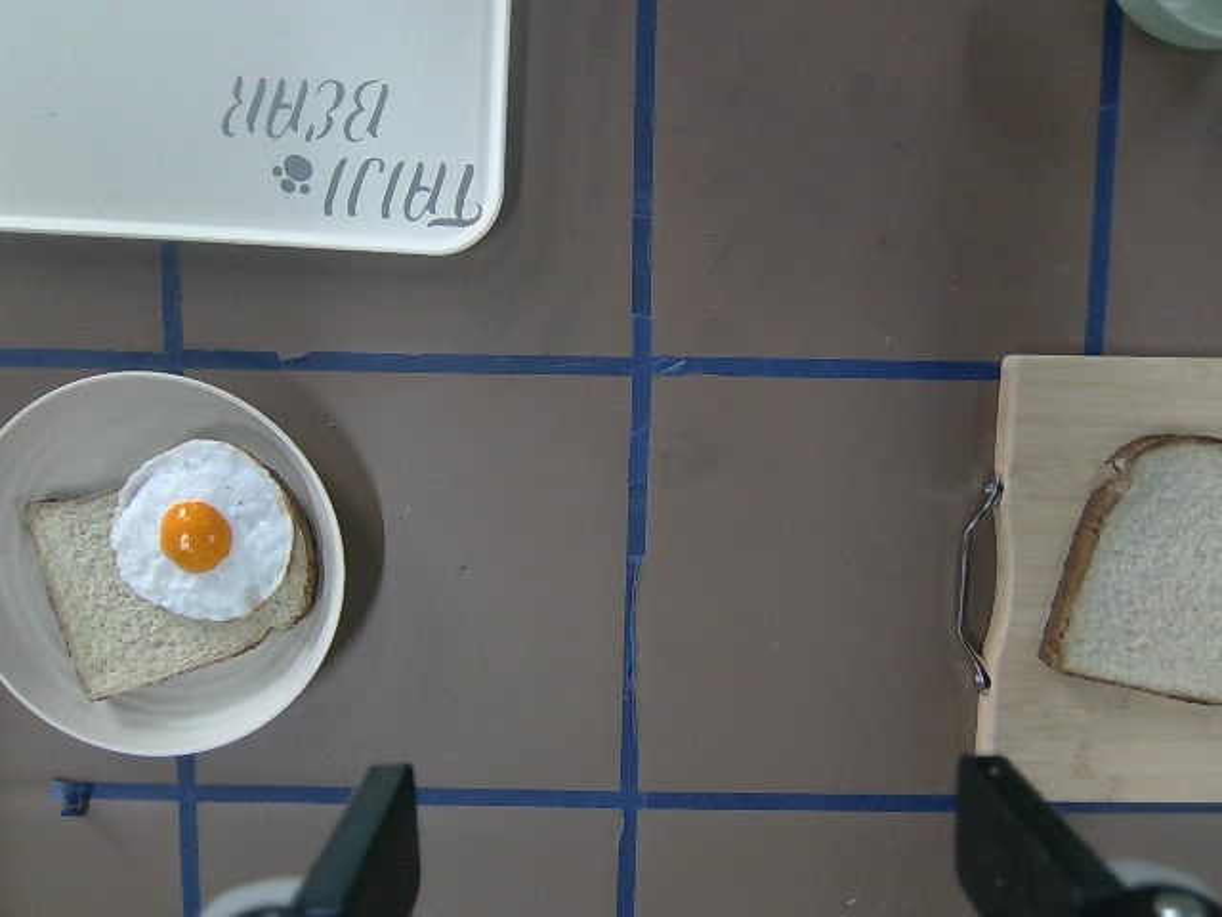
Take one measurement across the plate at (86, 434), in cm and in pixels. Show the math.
Physical span ≈ 19.5 cm
Opposite edges: (172, 377), (172, 753)
Span in the image = 753 - 377 = 376 px
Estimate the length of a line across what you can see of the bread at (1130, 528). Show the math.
Physical span ≈ 12.9 cm
Opposite edges: (1130, 442), (1130, 686)
Span in the image = 686 - 442 = 244 px
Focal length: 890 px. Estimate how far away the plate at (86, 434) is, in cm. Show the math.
Distance from the camera = focal length · physical span / span in the image = 890 · 19.5 / 376 = 46.2 cm
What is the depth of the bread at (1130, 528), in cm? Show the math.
Distance from the camera = focal length · physical span / span in the image = 890 · 12.9 / 244 = 47.1 cm
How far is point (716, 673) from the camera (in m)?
0.484
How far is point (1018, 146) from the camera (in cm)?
45.5
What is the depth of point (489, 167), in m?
0.452
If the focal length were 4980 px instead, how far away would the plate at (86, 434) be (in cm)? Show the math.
Distance from the camera = focal length · physical span / span in the image = 4980 · 19.5 / 376 = 258.3 cm
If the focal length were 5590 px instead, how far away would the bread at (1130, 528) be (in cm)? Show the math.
Distance from the camera = focal length · physical span / span in the image = 5590 · 12.9 / 244 = 295.5 cm
